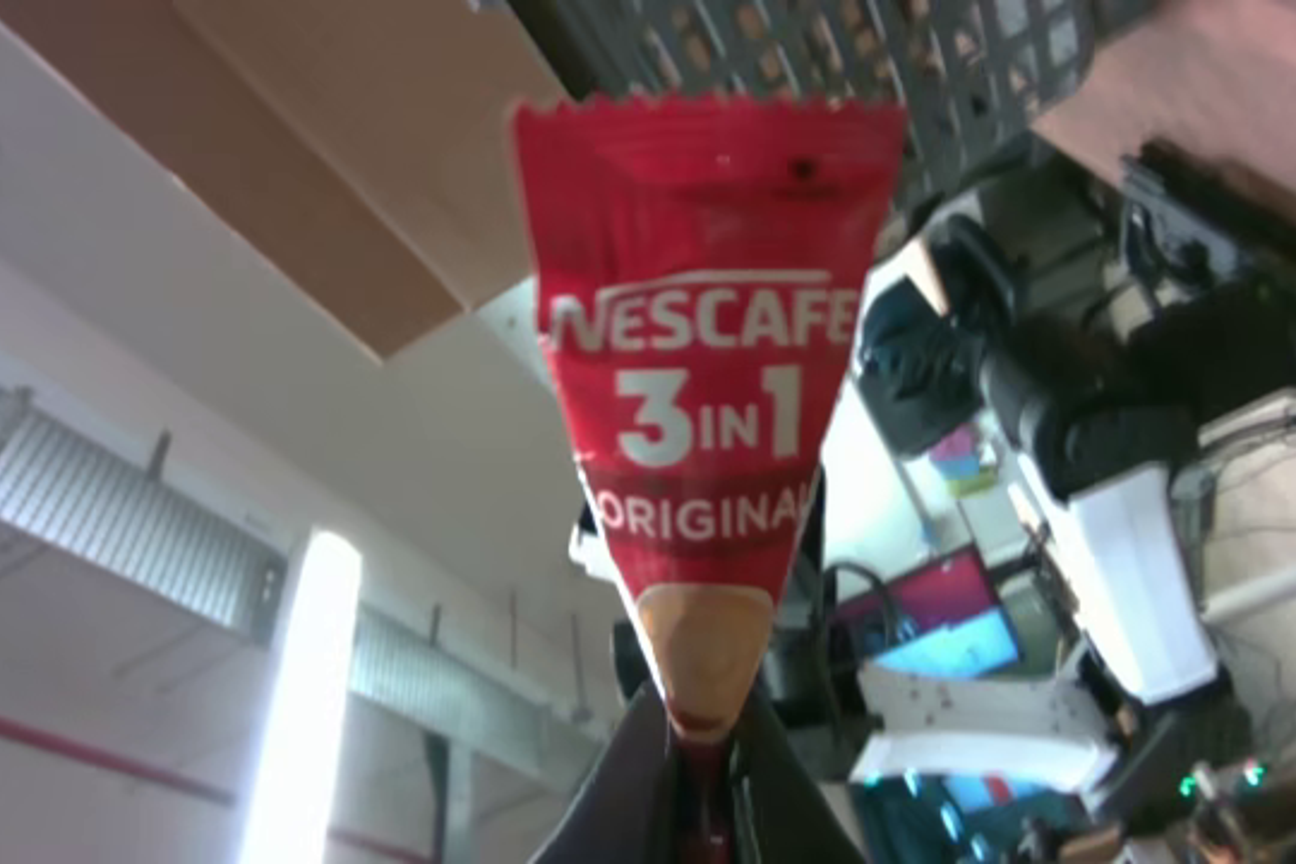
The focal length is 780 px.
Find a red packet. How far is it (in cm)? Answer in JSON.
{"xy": [706, 200], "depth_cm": 5.7}
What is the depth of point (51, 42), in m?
0.570
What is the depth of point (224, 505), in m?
2.016
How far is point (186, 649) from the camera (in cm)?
200.6
